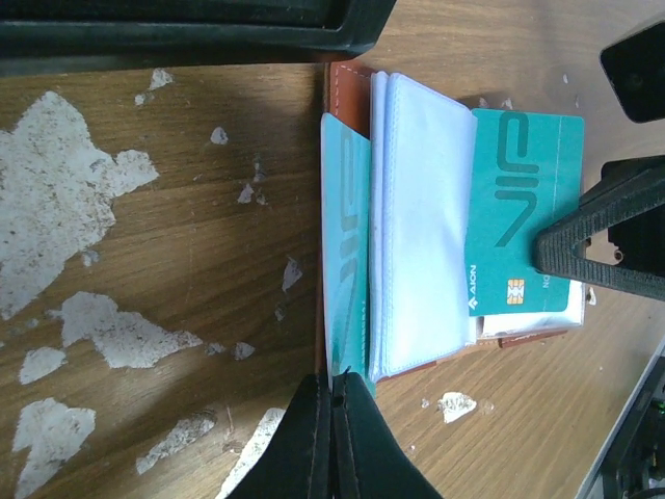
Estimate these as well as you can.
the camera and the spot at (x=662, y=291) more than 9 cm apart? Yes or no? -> yes
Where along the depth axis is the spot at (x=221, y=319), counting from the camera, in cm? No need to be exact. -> 10 cm
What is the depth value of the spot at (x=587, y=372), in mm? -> 287 mm
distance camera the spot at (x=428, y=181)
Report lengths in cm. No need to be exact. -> 14 cm
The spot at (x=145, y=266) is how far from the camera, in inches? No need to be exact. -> 4 in
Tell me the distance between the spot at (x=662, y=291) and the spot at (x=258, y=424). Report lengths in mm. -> 171 mm
